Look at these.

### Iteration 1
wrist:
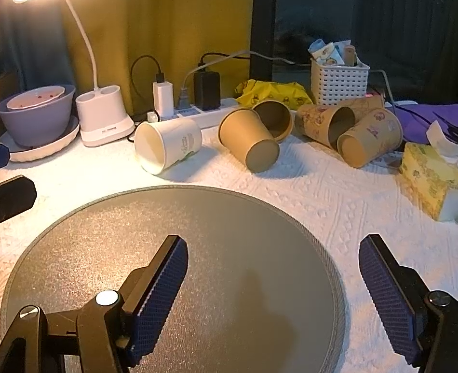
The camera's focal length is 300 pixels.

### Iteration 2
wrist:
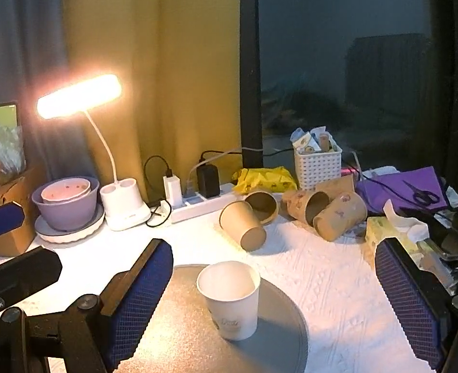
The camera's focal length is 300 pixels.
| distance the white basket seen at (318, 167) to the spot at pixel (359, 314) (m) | 0.360 |
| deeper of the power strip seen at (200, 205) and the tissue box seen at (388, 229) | power strip |
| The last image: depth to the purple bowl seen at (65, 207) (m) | 0.531 |
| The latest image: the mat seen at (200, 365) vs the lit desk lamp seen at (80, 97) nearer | mat |
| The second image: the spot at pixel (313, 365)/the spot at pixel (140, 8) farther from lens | spot at pixel (140, 8) |
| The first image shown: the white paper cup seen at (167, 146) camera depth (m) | 0.371 |
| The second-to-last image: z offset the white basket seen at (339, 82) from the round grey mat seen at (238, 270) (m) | 0.228 |
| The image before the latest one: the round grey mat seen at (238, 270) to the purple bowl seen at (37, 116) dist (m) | 0.396 |
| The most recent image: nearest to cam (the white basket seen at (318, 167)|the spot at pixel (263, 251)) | spot at pixel (263, 251) |
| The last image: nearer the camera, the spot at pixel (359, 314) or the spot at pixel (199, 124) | spot at pixel (359, 314) |
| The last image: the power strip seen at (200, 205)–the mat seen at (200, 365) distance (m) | 0.386 |
